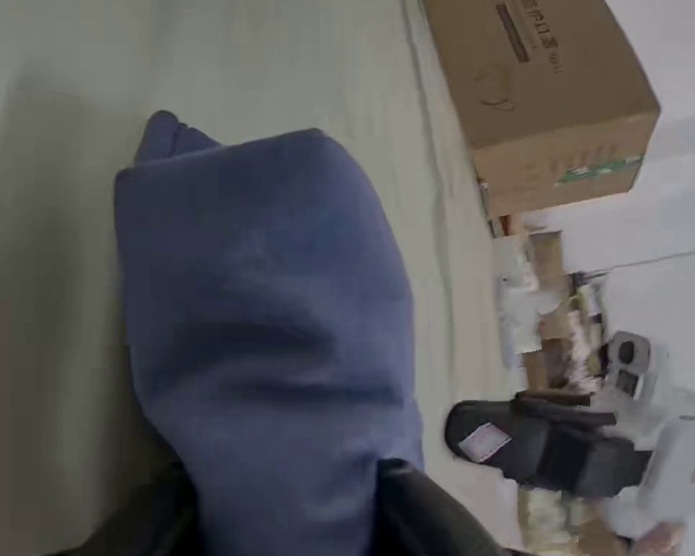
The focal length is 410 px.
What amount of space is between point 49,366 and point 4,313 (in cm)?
1.8

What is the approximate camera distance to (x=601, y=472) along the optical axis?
7.47 inches

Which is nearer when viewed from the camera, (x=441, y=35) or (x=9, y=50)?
(x=9, y=50)

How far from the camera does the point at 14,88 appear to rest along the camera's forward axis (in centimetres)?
7.8

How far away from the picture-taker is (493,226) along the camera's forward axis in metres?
1.11

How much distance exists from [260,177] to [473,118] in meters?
0.97

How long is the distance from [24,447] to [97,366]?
30mm

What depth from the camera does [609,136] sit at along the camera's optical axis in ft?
2.74

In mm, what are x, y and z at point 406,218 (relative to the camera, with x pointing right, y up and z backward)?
(52, 51, -354)

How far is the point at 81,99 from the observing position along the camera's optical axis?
0.10 meters

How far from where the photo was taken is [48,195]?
0.09 meters

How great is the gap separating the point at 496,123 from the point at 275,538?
99.6 centimetres

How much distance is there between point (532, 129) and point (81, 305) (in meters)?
0.97

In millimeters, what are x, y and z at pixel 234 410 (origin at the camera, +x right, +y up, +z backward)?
(-21, -26, -75)

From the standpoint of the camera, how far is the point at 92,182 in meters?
0.10

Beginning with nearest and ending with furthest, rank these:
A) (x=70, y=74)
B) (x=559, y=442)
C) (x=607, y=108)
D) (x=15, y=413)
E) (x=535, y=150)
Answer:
1. (x=15, y=413)
2. (x=70, y=74)
3. (x=559, y=442)
4. (x=607, y=108)
5. (x=535, y=150)

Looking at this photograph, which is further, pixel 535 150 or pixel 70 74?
pixel 535 150

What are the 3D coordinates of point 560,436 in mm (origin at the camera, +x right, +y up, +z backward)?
(124, -89, -207)

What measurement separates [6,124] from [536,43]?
1113 mm

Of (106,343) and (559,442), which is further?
(559,442)

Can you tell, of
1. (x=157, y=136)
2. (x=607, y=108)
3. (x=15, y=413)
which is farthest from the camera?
(x=607, y=108)

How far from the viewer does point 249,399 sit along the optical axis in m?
0.08

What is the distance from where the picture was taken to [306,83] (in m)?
0.23
